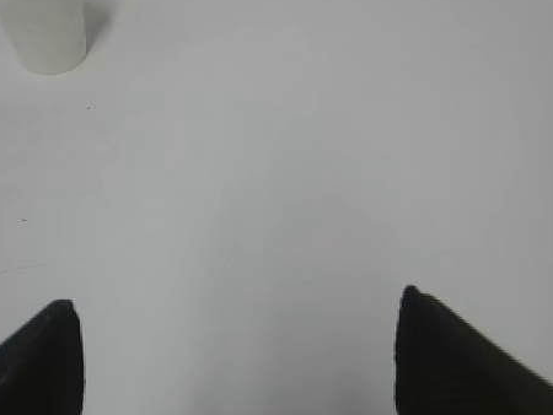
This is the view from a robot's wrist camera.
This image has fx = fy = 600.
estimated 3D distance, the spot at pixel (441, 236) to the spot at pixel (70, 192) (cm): 24.2
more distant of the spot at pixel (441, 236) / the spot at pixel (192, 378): spot at pixel (441, 236)
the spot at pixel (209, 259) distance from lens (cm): 36.8
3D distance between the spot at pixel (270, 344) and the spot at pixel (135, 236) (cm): 10.9
